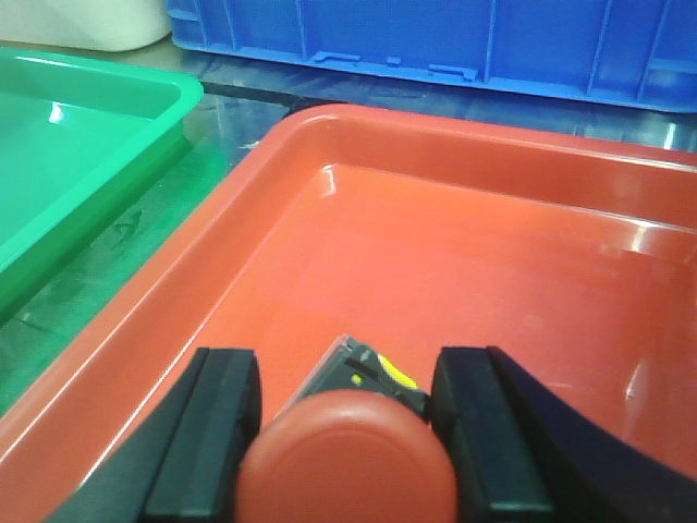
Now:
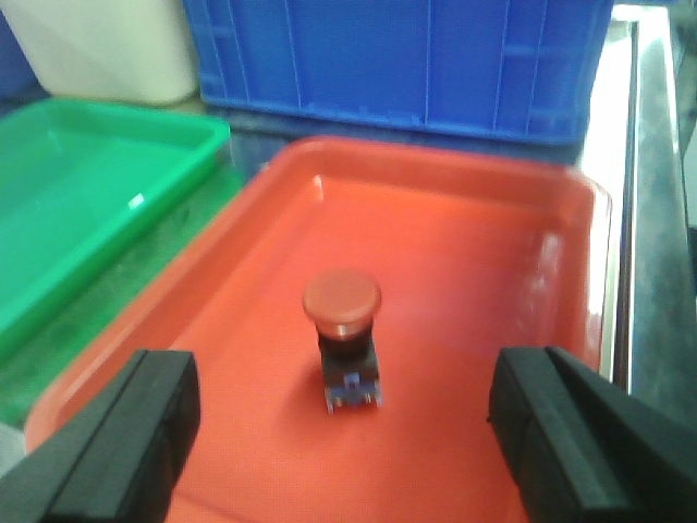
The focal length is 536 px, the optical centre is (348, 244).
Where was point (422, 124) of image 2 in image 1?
[479, 82]
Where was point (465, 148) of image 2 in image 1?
[544, 119]
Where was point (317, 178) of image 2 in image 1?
[328, 164]
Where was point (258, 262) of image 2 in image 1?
[235, 306]
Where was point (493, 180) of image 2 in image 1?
[606, 177]
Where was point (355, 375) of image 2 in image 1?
out of view
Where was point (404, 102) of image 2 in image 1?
[454, 51]
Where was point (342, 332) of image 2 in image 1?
out of view
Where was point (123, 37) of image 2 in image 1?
out of view
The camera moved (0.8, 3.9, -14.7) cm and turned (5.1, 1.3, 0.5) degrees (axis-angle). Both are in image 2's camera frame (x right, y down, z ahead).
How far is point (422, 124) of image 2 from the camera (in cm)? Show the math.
Same point in image 1: (479, 82)
Lens distortion: small
Without the rotation = (479, 82) rotated by (-5.1, -1.3, -0.5) degrees = (462, 132)
Shift in x = 462 - 422 = 40 px
Pixels from centre = 462 - 348 = 114 px
Depth = (focal length · move right - pixels from centre · move ahead) / shift = (536 · 0.8 - 114 · (-14.7)) / 40 = (428.8 - (-1675.8)) / 40 = 2104.6 / 40 = 52.6 cm
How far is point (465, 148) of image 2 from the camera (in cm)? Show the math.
Same point in image 1: (544, 119)
Lens distortion: small
Without the rotation = (544, 119) rotated by (-5.1, -1.3, -0.5) degrees = (526, 168)
Shift in x = 526 - 465 = 61 px
Pixels from centre = 526 - 348 = 178 px
Depth = (focal length · move right - pixels from centre · move ahead) / shift = (536 · 0.8 - 178 · (-14.7)) / 61 = (428.8 - (-2616.6)) / 61 = 3045.4 / 61 = 49.9 cm
